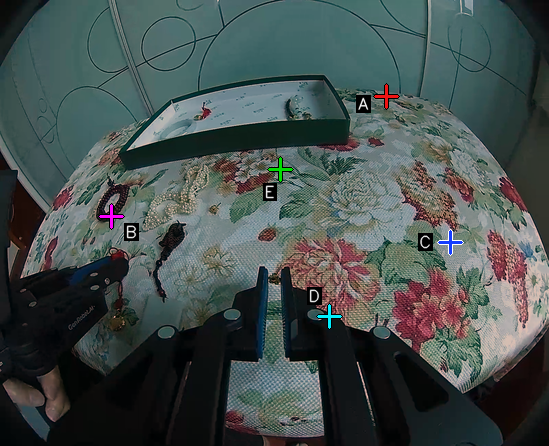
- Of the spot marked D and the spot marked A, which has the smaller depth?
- the spot marked D
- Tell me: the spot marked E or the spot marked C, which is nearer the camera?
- the spot marked C
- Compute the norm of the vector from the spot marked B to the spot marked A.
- approximately 523 millimetres
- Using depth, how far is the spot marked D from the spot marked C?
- approximately 155 millimetres
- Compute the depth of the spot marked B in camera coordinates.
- approximately 210 millimetres
